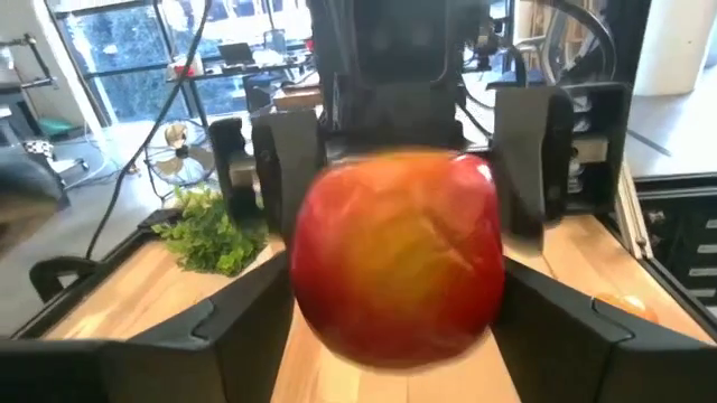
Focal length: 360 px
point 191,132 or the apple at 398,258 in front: The apple at 398,258
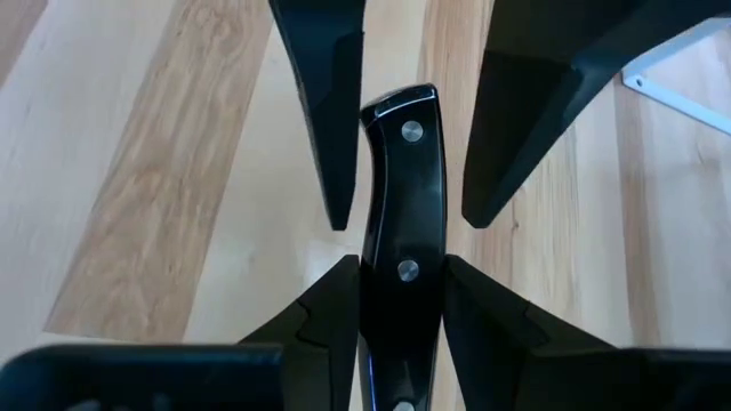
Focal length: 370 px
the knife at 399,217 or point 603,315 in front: The knife at 399,217
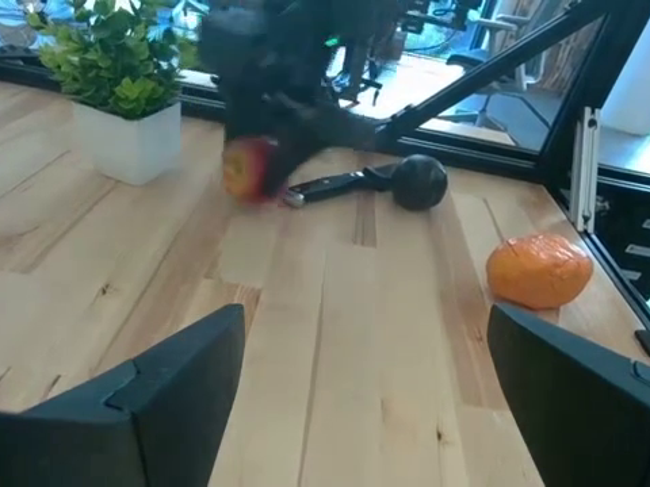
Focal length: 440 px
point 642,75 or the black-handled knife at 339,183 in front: The black-handled knife at 339,183
